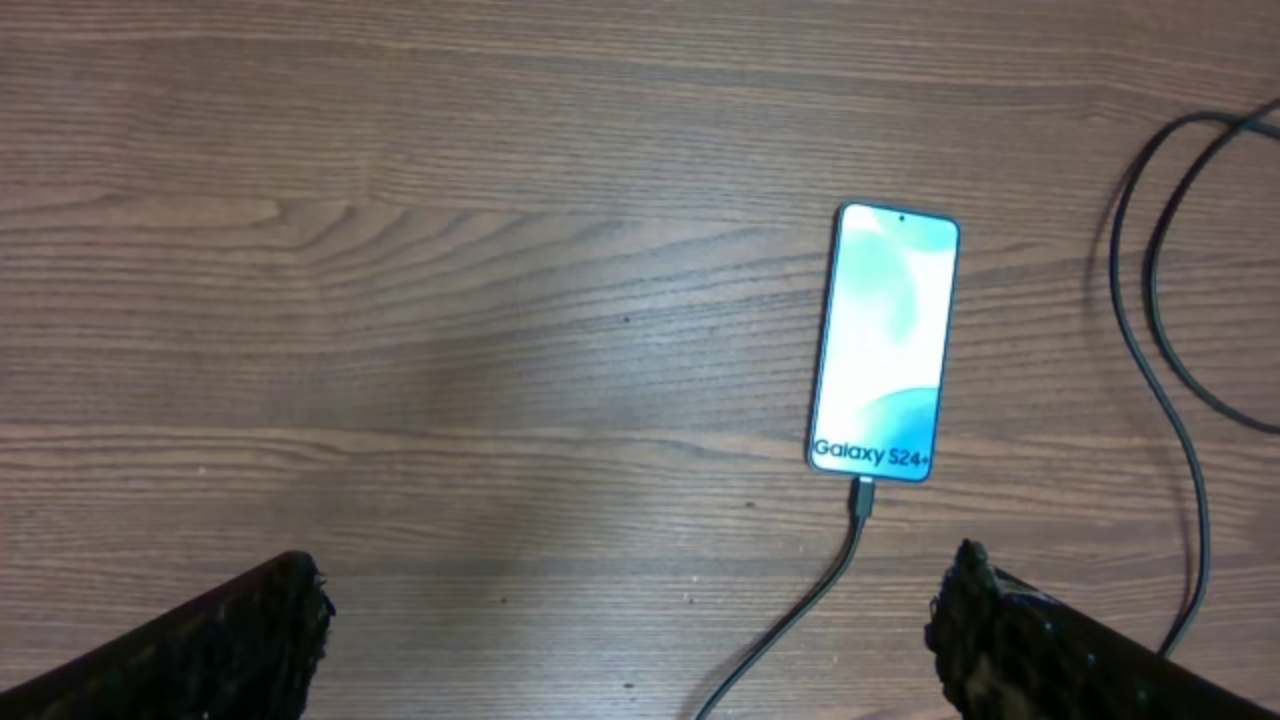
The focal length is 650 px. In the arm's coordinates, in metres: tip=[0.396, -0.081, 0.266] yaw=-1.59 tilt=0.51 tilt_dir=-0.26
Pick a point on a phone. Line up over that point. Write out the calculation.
Phone: pixel (877, 393)
Spot straight below the gripper: (575, 438)
Gap right in the picture ≈ 0.176 m
Gap up in the picture ≈ 0.027 m
Picture right, in the arm's axes = (cos(yaw), sin(yaw)) = (cos(-1.59), sin(-1.59)) = (-0.019, -1.000)
Picture up, in the arm's axes = (-sin(yaw), cos(yaw)) = (1.000, -0.019)
Move = gap right * picture right + gap up * picture up = 0.176 * (-0.019, -1.000) + 0.027 * (1.000, -0.019) = (0.024, -0.177) m
Goal = tip + move = (0.396, -0.081) + (0.024, -0.177) = (0.420, -0.258) m
Distance to move = sqrt(0.024^2 + (-0.177)^2) = 0.179 m
Lined up before the move (within 0.02 m)? 0.179 >= 0.02, so no
